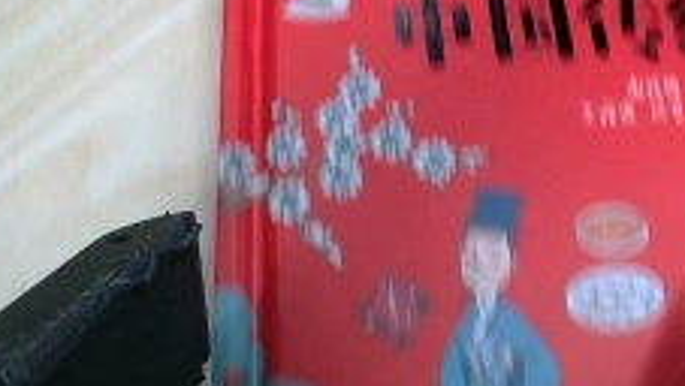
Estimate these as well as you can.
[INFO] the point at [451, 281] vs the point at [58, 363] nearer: the point at [58, 363]
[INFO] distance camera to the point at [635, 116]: 11.6 centimetres
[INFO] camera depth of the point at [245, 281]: 11.0 centimetres
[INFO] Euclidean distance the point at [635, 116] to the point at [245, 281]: 7.6 centimetres
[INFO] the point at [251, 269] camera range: 11.1 centimetres
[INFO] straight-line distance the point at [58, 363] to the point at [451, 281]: 6.3 centimetres
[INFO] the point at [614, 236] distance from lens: 10.8 centimetres
